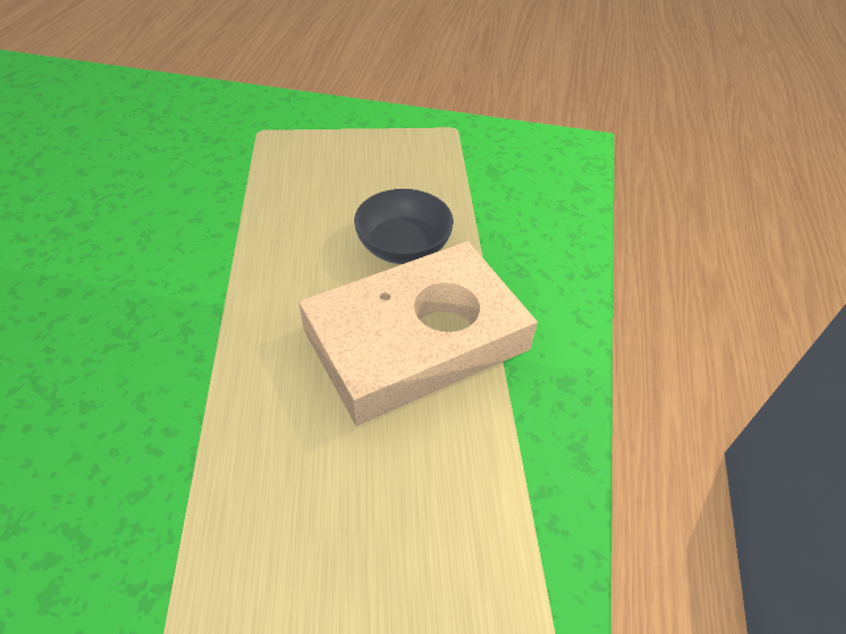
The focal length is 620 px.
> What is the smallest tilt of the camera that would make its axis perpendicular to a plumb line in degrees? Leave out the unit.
49
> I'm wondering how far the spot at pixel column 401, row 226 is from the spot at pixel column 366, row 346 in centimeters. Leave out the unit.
16.5
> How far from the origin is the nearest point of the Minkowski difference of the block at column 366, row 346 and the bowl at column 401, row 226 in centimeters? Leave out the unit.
0.8
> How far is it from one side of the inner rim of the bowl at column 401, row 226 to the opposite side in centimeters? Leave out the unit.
8.3
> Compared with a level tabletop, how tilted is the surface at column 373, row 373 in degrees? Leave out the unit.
0
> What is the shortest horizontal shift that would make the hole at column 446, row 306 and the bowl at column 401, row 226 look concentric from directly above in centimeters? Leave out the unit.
10.9
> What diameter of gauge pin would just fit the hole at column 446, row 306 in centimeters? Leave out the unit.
5.0
